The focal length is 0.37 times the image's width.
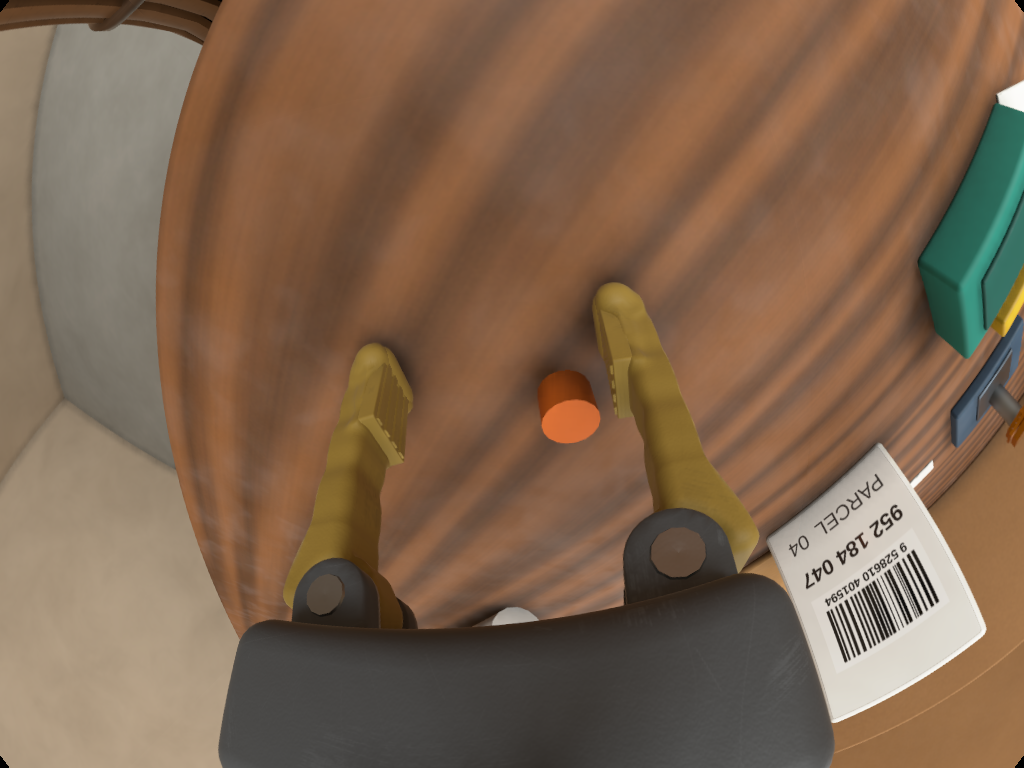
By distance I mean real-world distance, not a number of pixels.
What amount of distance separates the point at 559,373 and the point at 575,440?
27 mm

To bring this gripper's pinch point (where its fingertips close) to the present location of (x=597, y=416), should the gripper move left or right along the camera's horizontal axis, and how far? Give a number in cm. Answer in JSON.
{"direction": "right", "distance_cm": 3.7}

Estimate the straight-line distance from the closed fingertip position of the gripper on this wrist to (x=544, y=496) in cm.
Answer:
9.7

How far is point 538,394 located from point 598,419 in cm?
2.6

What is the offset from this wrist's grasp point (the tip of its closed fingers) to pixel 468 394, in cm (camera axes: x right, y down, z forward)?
(-1.2, 1.7, 1.6)

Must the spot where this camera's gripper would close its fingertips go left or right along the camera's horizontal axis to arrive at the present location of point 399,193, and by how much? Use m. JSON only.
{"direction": "left", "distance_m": 0.029}

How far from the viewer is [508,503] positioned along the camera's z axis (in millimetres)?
198

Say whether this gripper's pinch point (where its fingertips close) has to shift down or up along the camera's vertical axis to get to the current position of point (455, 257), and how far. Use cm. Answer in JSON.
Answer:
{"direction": "up", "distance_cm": 2.8}

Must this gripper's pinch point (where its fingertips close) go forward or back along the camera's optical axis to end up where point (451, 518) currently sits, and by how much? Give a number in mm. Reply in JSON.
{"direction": "forward", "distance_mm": 71}

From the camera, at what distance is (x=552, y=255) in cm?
11.8

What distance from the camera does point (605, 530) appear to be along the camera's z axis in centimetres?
22.2

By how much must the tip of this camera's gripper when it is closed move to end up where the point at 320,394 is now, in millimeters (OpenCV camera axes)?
(-76, 17, 13)

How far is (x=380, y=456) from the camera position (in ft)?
0.358

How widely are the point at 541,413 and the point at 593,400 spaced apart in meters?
0.020

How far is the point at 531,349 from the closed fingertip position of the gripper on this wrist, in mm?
14

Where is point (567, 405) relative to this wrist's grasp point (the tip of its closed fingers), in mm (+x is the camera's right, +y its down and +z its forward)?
(25, 20, -2)

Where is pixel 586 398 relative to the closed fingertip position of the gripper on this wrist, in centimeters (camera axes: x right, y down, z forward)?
(3.2, 1.8, -0.1)

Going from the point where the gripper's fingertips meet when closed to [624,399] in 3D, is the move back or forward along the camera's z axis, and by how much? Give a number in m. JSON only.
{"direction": "back", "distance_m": 0.032}

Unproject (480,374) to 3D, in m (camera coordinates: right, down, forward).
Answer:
(-0.012, -0.004, 0.146)

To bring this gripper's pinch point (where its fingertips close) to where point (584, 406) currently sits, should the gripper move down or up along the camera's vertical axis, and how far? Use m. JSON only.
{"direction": "down", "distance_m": 0.021}
